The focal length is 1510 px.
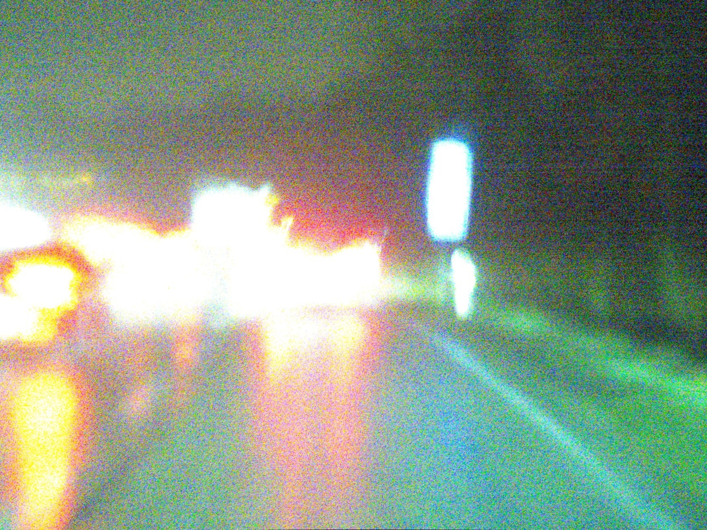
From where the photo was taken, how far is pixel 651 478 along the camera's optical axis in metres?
9.21

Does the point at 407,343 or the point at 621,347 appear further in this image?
the point at 407,343

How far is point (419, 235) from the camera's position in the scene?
3307 centimetres

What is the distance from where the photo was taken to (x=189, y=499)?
8371mm

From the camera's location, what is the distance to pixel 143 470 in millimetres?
9314

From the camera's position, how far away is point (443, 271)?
33.0 m

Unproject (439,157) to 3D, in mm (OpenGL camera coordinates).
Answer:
(1872, 2344, -33000)

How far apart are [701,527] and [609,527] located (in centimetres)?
47

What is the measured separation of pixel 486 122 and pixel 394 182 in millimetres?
2385

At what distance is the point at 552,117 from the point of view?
1288 inches

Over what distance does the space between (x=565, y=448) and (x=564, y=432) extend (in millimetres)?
1087

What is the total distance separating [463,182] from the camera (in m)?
32.9

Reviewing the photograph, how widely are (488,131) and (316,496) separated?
2487 cm

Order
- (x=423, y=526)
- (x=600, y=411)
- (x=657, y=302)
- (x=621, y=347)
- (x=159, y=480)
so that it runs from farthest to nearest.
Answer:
1. (x=657, y=302)
2. (x=621, y=347)
3. (x=600, y=411)
4. (x=159, y=480)
5. (x=423, y=526)

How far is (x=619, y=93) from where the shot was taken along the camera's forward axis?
36483mm

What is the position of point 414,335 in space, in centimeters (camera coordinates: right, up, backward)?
(134, -154, -3300)

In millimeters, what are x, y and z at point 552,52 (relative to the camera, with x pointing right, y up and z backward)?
(4262, 4525, -32427)

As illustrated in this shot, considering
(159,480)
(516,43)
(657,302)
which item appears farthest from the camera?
(657,302)

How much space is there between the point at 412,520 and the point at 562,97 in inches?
1015

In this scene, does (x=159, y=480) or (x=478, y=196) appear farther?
(x=478, y=196)

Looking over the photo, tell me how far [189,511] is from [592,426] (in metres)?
4.36

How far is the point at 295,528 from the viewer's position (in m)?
7.65
